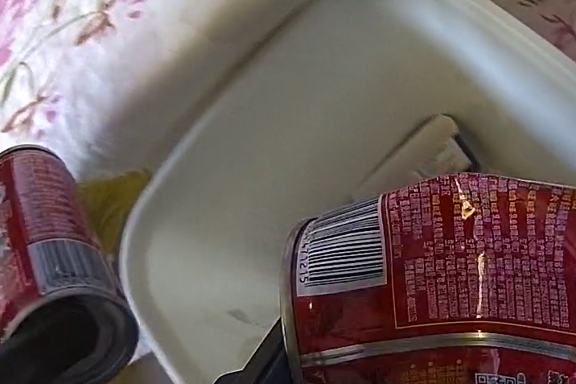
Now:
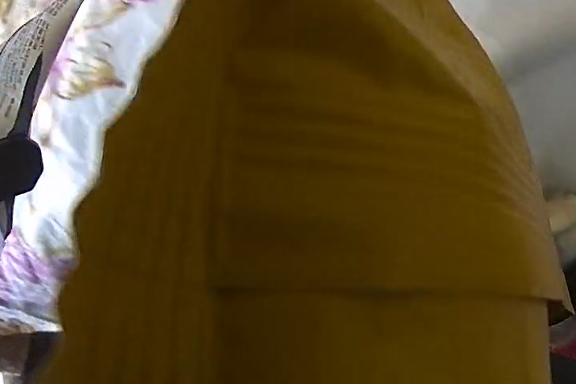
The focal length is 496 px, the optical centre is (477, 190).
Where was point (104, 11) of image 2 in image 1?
out of view
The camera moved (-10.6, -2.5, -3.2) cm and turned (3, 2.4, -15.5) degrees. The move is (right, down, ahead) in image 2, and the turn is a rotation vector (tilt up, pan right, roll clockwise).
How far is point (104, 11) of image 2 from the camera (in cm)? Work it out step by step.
Match in image 1: out of view, so can't triangulate
Estimated depth ≈ 21.2 cm
